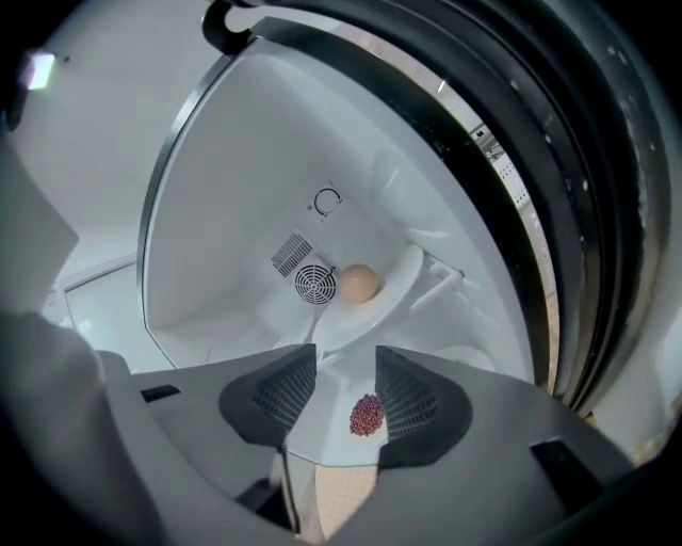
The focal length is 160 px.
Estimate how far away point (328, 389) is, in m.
0.347
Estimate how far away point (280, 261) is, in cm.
30.9
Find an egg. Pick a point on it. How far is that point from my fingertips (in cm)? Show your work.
Where the fingertips would meet: at (332, 344), depth: about 10.7 cm
Egg: at (358, 282), depth: about 16.4 cm
Forward = object depth - fingertip depth = 16.4 - 10.7 = 5.7 cm
Right of the fingertips: about 2.4 cm
Down from the fingertips: about -4.0 cm
Straight-line distance = sqrt(forward^2 + right^2 + down^2) = sqrt(5.7^2 + 2.4^2 + (-4.0)^2) = 7.4 cm
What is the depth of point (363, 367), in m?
0.354
